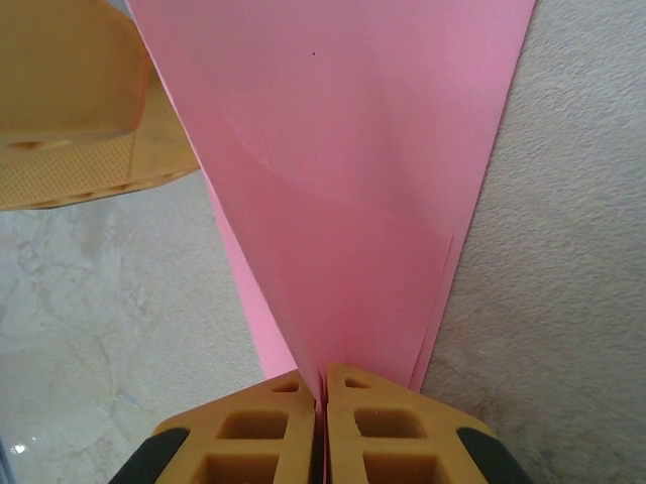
the point at (152, 301) observed depth:
6.3 in
Euclidean the point at (589, 355)–the point at (492, 264):
0.9 in
the point at (203, 120) range from camera:
4.1 in
the point at (213, 168) z distance from camera:
4.0 in
the point at (213, 168) ↔ the point at (445, 363) distance:
2.9 in
spatial distance the point at (152, 301) to the point at (203, 120):
3.4 in
the point at (589, 355) depth (from camera):
2.7 in
depth at the point at (445, 363):
3.4 in
